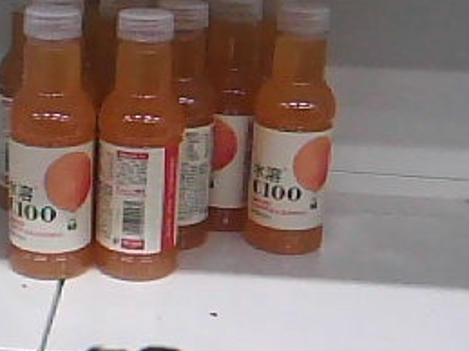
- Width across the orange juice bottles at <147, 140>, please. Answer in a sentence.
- I'd estimate 5.8 cm.
